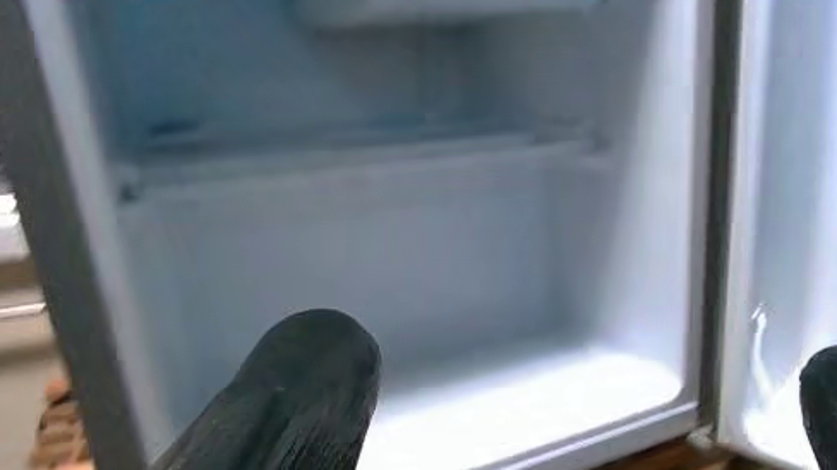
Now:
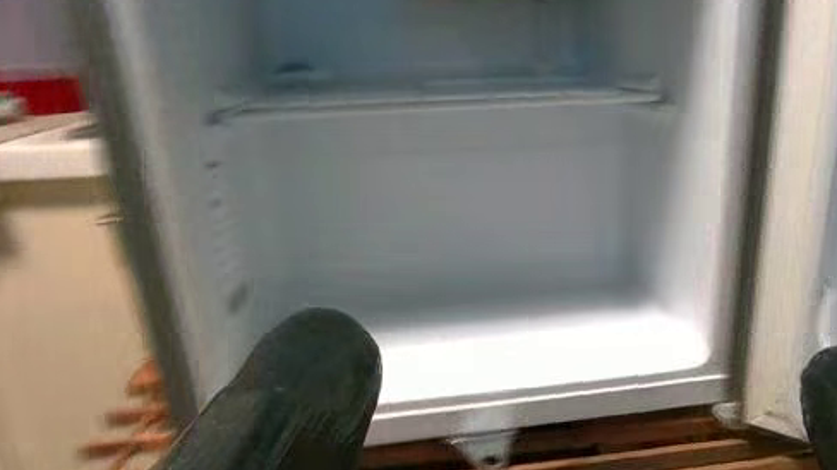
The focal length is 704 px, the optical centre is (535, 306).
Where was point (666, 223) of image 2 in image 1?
[610, 263]
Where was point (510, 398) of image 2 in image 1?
[511, 465]
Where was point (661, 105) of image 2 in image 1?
[595, 150]
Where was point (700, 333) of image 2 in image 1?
[670, 365]
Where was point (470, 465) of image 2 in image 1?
out of view
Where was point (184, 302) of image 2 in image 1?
[147, 423]
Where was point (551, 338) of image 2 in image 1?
[515, 393]
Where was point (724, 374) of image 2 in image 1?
[696, 402]
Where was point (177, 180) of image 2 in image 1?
[124, 275]
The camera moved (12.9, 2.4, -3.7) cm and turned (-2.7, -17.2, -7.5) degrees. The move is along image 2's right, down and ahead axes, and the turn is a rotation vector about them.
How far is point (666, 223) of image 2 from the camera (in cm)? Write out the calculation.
Same point in image 1: (610, 263)
Lens distortion: small
With the camera's turn undone = (610, 263) rotated by (2.7, 17.2, 7.5) degrees = (846, 250)
Disparity in x = 846 - 666 = 180 px
Pixels from centre = 846 - 535 = 311 px
Depth = (focal length * move right - pixels from centre * move ahead) / disparity = (704 * 12.9 - 311 * (-3.7)) / 180 = (9081.6 - (-1150.7)) / 180 = 10232.3 / 180 = 56.8 cm
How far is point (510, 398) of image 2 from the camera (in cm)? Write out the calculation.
Same point in image 1: (511, 465)
Lens distortion: small
With the camera's turn undone = (511, 465) rotated by (2.7, 17.2, 7.5) degrees = (706, 444)
Disparity in x = 706 - 510 = 196 px
Pixels from centre = 706 - 535 = 171 px
Depth = (focal length * move right - pixels from centre * move ahead) / disparity = (704 * 12.9 - 171 * (-3.7)) / 196 = (9081.6 - (-632.7)) / 196 = 9714.3 / 196 = 49.6 cm
